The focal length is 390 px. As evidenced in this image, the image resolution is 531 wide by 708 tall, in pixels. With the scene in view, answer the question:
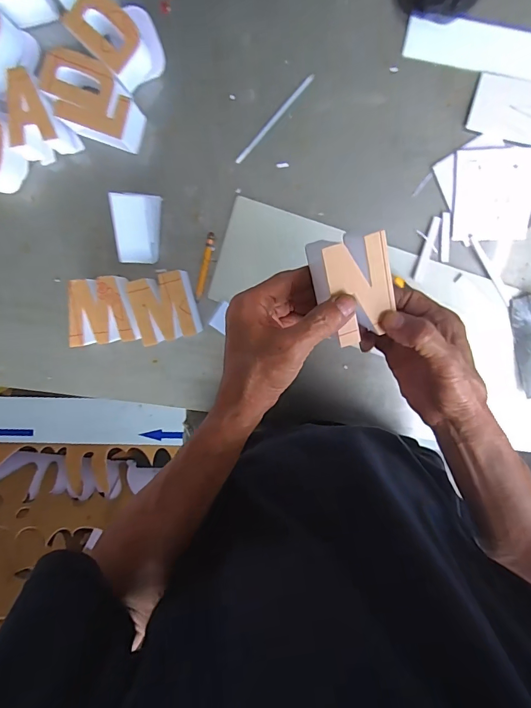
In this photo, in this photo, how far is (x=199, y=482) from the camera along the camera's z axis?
1.048 feet

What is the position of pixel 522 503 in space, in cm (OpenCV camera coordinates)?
(22.1, 12.8, 33.5)

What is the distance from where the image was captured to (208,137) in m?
0.492

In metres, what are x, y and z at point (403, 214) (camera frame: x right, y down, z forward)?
(0.178, -0.180, 0.502)

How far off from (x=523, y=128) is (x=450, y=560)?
0.503 metres

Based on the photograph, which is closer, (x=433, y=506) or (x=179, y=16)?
(x=433, y=506)

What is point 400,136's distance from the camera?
48.2cm

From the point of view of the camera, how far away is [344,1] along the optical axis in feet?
1.523

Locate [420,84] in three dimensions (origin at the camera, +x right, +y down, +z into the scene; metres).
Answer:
(0.187, -0.325, 0.469)

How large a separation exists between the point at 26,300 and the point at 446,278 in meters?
0.565

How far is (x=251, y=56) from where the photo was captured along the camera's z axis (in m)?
0.477

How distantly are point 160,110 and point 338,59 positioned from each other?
0.229 m

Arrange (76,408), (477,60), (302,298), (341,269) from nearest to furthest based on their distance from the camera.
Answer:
(341,269)
(302,298)
(477,60)
(76,408)

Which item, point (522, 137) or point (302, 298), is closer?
point (302, 298)

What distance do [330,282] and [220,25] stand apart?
40.5 centimetres

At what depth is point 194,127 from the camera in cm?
49.4

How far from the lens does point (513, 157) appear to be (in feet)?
1.579

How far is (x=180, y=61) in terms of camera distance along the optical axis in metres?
0.486

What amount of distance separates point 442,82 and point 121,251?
1.445 ft

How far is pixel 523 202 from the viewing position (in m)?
0.489

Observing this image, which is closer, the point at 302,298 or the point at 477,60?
the point at 302,298

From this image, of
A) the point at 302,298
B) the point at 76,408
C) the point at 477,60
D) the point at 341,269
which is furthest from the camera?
the point at 76,408

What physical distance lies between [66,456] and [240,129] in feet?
3.966
